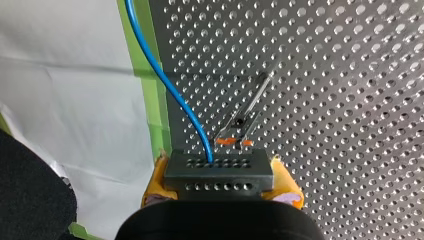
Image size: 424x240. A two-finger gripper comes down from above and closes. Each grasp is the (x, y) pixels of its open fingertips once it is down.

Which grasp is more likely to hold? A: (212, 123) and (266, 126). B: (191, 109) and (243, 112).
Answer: A

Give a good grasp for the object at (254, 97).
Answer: [[221, 110], [251, 143]]

